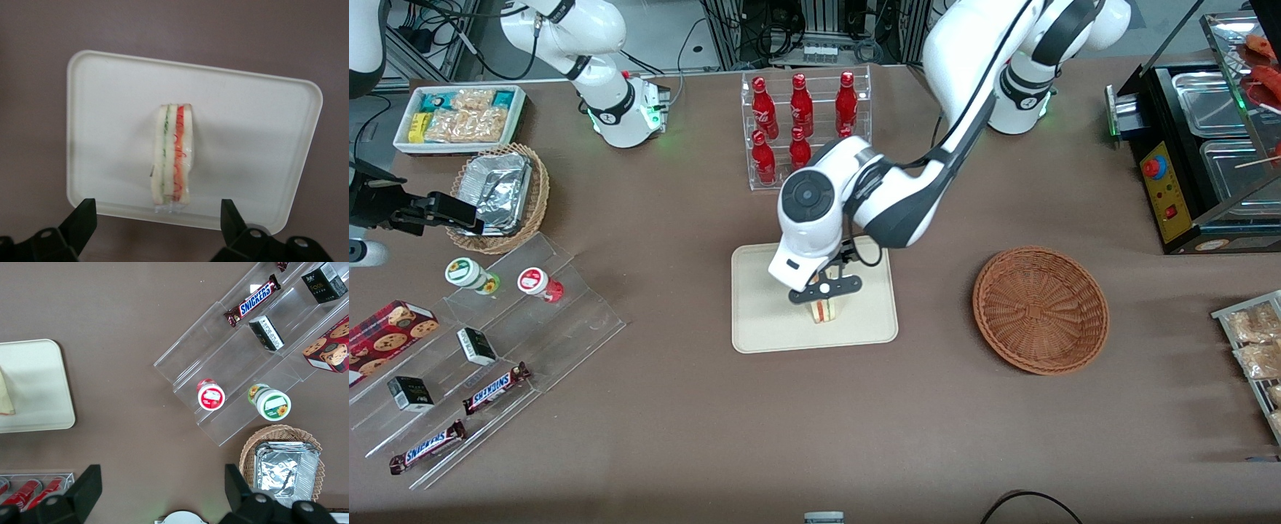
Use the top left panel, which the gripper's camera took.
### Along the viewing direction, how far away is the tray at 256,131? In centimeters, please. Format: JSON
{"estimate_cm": 32.9}

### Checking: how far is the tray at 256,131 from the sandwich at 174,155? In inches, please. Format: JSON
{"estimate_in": 5.4}

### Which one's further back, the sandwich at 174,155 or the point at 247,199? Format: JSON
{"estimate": "point at 247,199"}

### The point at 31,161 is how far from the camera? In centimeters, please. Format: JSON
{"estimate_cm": 35.8}

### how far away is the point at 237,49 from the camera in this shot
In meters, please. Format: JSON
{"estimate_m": 0.303}

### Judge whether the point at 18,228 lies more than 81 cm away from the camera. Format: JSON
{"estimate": false}

